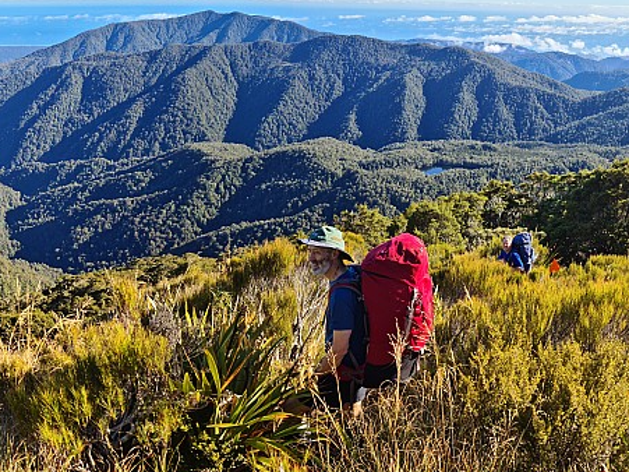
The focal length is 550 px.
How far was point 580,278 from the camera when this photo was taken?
16.3ft

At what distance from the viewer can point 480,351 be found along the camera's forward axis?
2222mm

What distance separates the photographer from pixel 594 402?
2.07 meters

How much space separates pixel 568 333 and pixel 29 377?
292 cm

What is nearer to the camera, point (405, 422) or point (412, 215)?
point (405, 422)

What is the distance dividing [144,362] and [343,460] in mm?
889

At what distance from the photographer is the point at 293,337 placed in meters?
2.91

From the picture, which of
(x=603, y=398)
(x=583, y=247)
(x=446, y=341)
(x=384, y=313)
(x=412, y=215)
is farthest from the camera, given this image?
(x=412, y=215)

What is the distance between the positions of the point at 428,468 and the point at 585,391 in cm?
78

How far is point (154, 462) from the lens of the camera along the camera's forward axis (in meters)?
1.98

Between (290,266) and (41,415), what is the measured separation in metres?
3.00

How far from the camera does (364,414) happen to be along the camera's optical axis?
244cm

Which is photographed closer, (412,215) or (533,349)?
(533,349)

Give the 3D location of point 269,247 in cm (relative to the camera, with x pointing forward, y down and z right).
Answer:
(513, 11, -43)

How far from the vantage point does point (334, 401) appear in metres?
2.48

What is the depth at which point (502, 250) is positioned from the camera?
273 inches

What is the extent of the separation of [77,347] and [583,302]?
2902 mm

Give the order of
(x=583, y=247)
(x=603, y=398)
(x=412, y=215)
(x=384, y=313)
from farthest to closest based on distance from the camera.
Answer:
(x=412, y=215), (x=583, y=247), (x=384, y=313), (x=603, y=398)

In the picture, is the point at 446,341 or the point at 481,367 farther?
the point at 446,341

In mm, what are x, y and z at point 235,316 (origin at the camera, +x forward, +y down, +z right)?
(2750, 408, -407)

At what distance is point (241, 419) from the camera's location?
2087mm

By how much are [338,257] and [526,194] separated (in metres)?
28.1

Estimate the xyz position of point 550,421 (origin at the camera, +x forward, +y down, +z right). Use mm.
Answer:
(2030, 649, 817)
